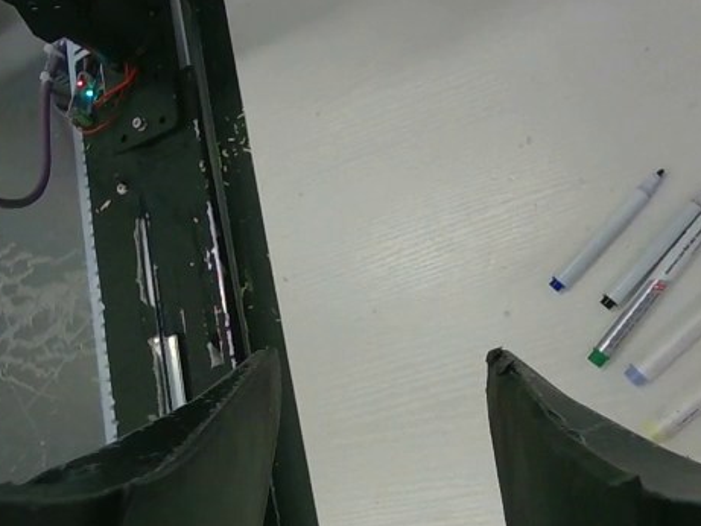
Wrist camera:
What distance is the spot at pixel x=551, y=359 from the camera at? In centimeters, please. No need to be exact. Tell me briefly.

In this image, the depth of the spot at pixel x=551, y=359 is roughly 33 centimeters.

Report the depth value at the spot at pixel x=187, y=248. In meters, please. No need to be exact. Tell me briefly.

Along the camera's viewing axis, the spot at pixel x=187, y=248 is 0.45 meters out.

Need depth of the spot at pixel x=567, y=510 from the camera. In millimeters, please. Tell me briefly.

The spot at pixel x=567, y=510 sits 80 millimeters from the camera.

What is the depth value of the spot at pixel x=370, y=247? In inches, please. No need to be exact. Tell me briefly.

Looking through the camera, the spot at pixel x=370, y=247 is about 15 inches away.

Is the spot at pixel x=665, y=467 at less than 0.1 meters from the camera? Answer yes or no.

yes

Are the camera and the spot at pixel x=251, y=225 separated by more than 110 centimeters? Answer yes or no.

no

